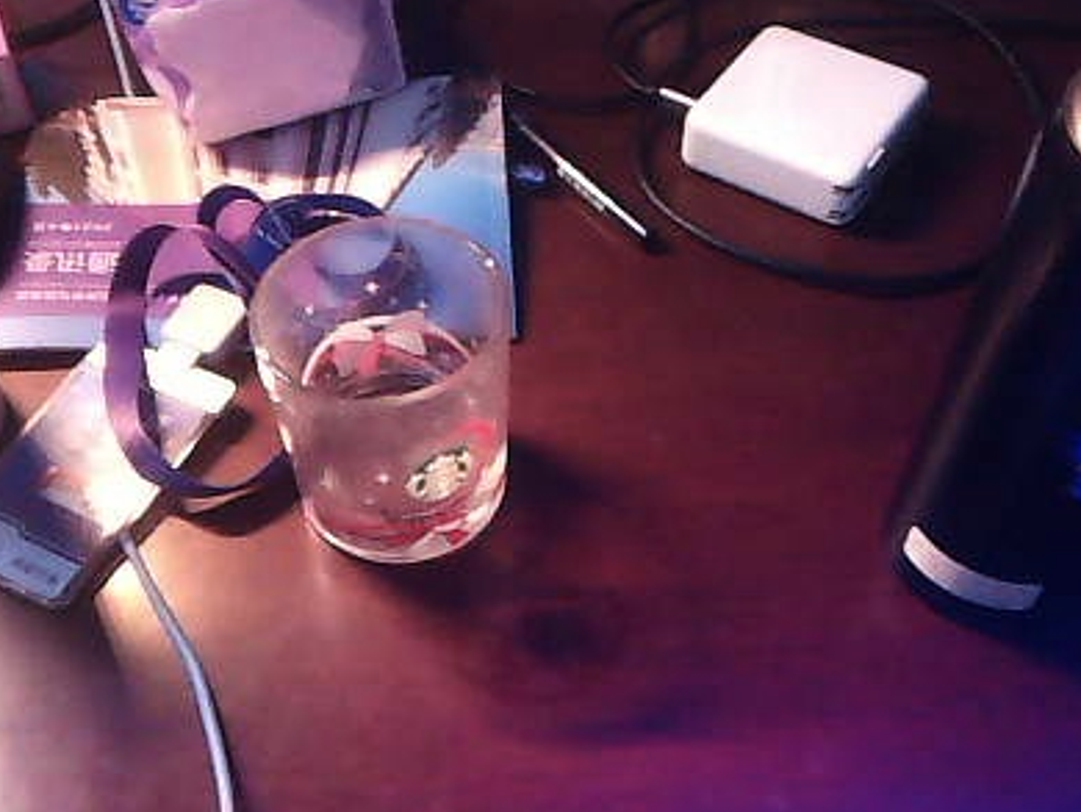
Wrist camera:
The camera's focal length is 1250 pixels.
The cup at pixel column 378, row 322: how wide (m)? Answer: 0.072 meters
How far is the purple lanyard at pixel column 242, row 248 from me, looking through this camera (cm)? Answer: 49.6 centimeters
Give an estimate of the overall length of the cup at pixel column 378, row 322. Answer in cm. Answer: 11.3 centimeters
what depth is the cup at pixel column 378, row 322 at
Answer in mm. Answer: 386 millimeters
